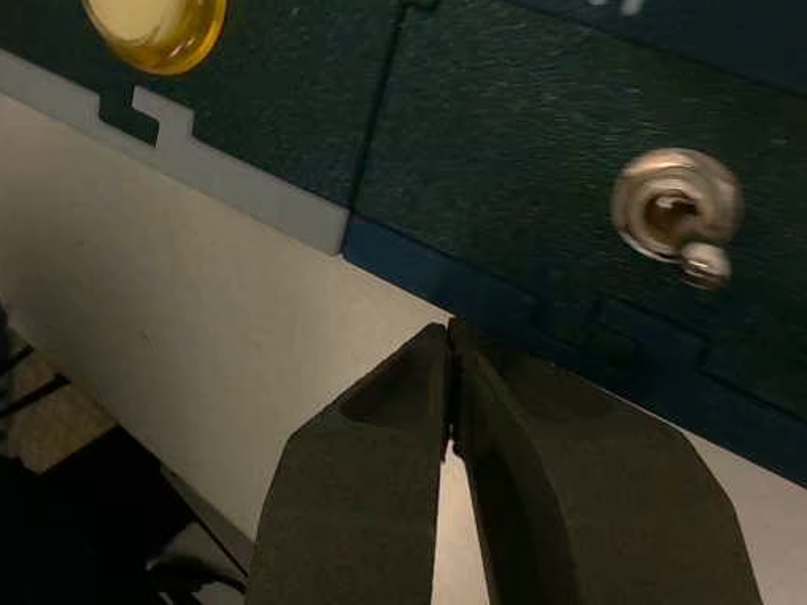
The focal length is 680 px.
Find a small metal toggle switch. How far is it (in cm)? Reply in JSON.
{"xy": [677, 213], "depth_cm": 9.6}
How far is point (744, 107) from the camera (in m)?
0.090
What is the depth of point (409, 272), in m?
0.118
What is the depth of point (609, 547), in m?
0.066
